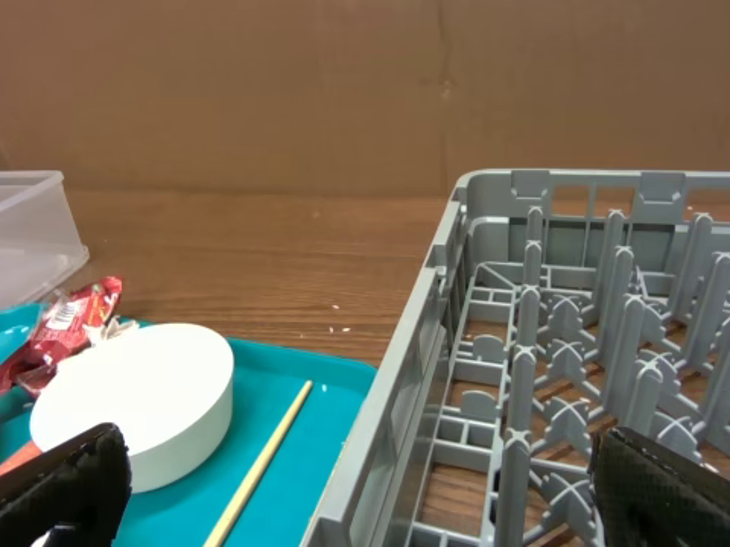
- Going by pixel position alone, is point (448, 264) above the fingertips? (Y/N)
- Y.
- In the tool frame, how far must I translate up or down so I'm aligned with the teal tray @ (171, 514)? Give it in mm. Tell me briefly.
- The gripper should go 168 millimetres down.
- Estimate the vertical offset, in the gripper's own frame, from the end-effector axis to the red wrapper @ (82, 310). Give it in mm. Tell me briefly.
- The gripper should go 136 millimetres down.
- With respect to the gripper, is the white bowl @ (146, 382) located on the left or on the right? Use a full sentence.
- With respect to the fingers, the white bowl @ (146, 382) is located on the left.
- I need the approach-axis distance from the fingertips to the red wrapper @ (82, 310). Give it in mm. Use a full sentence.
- For the fingertips to be even with the red wrapper @ (82, 310), the arm must advance 298 millimetres.
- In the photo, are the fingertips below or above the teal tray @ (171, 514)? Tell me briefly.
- The fingertips appear above the teal tray @ (171, 514) in the photo.
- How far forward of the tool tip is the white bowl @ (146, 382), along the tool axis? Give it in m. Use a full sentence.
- The approach depth from the fingertips to the white bowl @ (146, 382) is about 0.178 metres.
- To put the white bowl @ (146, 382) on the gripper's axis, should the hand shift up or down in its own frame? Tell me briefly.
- Move the gripper down.
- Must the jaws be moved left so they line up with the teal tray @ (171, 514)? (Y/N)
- Y
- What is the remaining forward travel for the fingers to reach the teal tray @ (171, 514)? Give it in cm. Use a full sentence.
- The forward distance from the fingertips along the gripper's axis to the teal tray @ (171, 514) is 12.1 centimetres.
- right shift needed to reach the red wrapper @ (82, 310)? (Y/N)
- N
